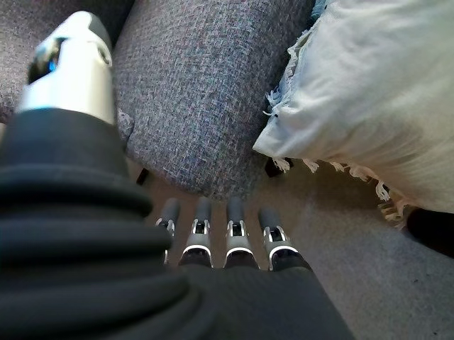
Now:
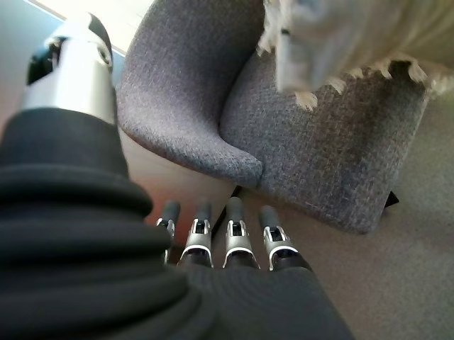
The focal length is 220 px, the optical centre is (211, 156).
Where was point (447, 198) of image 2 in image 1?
hidden
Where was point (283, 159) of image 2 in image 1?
[150, 111]
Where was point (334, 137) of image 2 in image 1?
[199, 76]
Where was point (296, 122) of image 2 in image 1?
[166, 61]
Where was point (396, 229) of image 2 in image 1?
[289, 194]
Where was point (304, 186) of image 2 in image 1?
[164, 146]
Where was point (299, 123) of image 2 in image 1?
[168, 61]
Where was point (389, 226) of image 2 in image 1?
[283, 191]
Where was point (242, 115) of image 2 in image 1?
[123, 59]
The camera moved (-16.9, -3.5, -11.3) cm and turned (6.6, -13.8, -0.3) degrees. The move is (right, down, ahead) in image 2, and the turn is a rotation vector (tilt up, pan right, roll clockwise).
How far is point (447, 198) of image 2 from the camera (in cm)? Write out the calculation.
Match in image 1: hidden, so can't triangulate
Depth by eye ≈ 56.9 cm
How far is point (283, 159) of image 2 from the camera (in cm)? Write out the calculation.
Match in image 1: (150, 111)
Lens distortion: small
Without the rotation = (150, 111) rotated by (-6.6, 13.8, 0.3) degrees = (205, 138)
Parallax in x = 205 - 283 = -78 px
Pixels from centre = 205 - 211 = -6 px
Depth = (focal length × move right - pixels from centre × move ahead) / parallax = (220 × (-16.9) - (-6) × (-11.3)) / (-78) = (-3718 - 67.8) / (-78) = -3785.8 / (-78) = 48.5 cm
